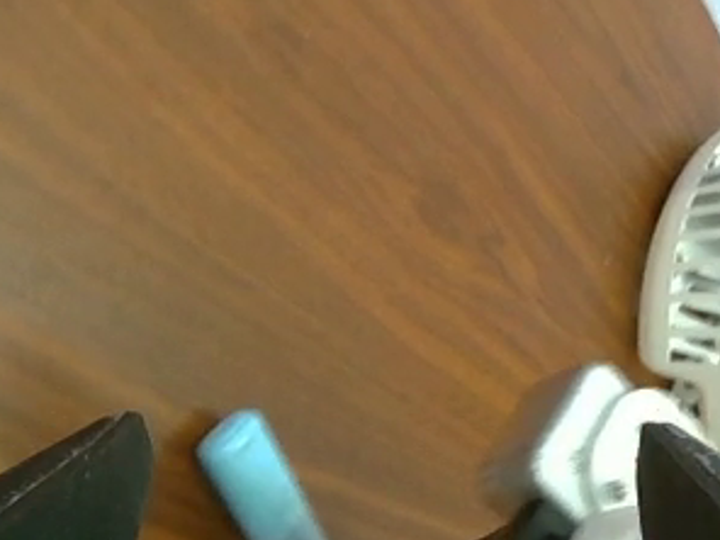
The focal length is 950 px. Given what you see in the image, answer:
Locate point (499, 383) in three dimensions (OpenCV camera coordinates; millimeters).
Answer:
(69, 56, 463)

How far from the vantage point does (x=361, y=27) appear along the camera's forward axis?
15.54 inches

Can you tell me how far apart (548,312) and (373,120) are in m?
0.166

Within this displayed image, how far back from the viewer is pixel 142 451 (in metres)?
0.150

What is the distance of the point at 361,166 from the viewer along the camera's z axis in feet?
1.282

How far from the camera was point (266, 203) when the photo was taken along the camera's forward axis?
0.349 m

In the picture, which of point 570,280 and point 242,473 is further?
point 570,280

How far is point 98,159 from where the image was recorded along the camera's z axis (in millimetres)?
297

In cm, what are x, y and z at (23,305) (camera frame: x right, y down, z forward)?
(-9.5, 1.0, 27.6)

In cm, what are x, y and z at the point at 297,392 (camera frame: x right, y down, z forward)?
(-2.3, 4.6, 35.7)

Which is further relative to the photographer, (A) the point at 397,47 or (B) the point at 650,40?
(B) the point at 650,40

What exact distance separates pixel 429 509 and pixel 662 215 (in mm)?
281

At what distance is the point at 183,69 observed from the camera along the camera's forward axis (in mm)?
322

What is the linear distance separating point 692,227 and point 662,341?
0.089 metres

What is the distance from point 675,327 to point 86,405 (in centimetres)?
37.5

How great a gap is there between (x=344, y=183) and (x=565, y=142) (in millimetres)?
192

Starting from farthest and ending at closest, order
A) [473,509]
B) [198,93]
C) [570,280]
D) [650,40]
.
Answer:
[650,40] > [570,280] > [473,509] > [198,93]

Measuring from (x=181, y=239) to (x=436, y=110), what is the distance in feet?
0.525

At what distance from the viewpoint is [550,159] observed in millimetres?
512

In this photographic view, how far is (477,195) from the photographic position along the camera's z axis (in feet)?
1.492

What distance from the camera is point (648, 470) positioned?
0.135 m

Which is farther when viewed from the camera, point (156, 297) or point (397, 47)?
point (397, 47)

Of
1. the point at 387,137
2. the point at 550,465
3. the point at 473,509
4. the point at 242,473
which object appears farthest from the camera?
the point at 473,509
